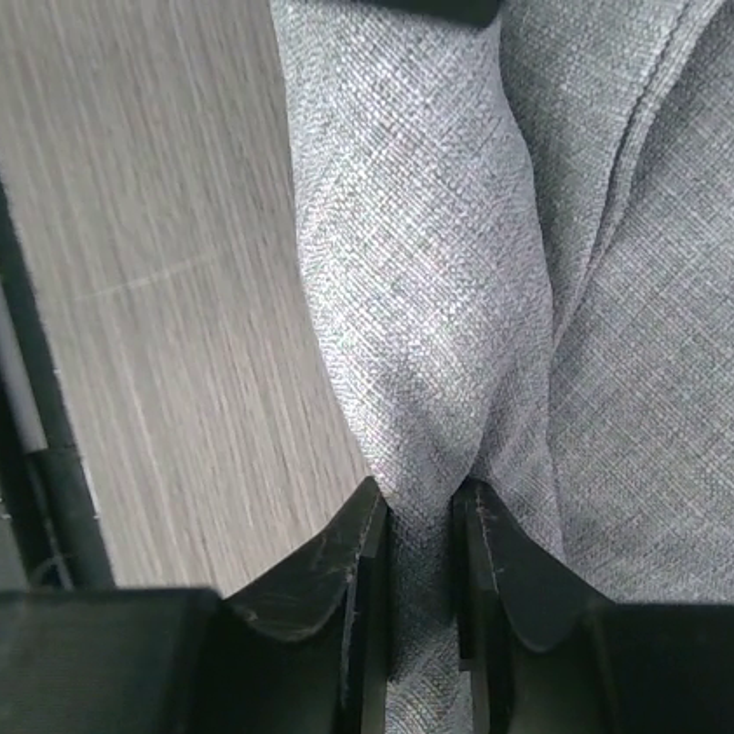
Operator: In this picture, the cloth at [652, 262] is left of the gripper or right?
A. left B. right
Robot: B.
Operator: Report the distance the cloth at [652, 262] lies ahead of the fingertips along the gripper's heading.
A. 0.044 meters B. 0.027 meters C. 0.017 meters
Robot: B.
